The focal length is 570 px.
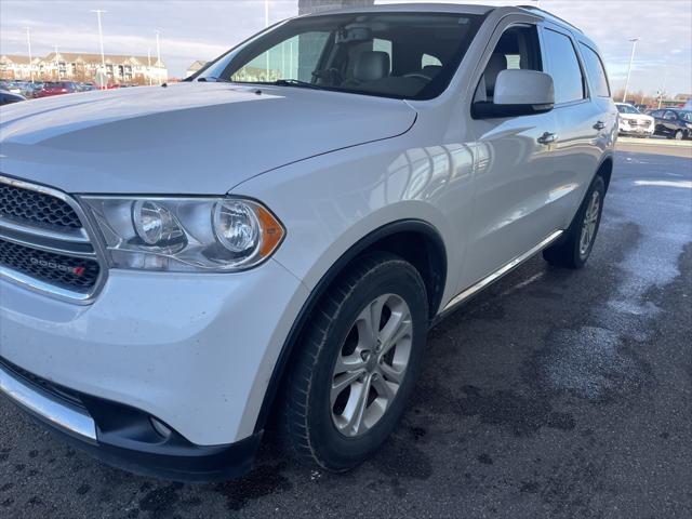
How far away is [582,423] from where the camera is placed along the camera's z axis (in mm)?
2707

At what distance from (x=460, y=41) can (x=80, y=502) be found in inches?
102

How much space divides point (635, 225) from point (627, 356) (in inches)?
166

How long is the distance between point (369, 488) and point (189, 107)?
1617 mm

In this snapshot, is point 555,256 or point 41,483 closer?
point 41,483

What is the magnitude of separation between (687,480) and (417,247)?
56.7 inches

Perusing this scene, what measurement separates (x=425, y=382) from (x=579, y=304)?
1.84 metres

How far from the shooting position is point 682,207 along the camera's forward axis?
855cm

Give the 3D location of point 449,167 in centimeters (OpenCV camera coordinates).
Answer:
(43, -38, 236)

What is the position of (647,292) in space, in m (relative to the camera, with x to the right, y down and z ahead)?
(2.42, 0.26, 4.60)

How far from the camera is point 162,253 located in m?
1.62

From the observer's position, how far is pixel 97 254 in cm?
163

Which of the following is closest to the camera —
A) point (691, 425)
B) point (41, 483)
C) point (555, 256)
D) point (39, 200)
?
point (39, 200)

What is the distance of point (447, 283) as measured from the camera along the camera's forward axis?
8.62 ft

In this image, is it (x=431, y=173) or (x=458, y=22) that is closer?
(x=431, y=173)

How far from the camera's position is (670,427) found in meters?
2.71

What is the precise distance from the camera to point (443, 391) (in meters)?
2.93

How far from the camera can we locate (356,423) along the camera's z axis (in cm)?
222

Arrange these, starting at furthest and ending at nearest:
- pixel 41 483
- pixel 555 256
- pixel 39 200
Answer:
pixel 555 256 > pixel 41 483 > pixel 39 200

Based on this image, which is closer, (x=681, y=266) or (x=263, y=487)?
(x=263, y=487)

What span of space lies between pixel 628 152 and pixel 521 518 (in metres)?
18.4

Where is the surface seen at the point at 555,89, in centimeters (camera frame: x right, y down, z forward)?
(135, -110, 370)

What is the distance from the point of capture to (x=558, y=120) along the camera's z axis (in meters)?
3.59
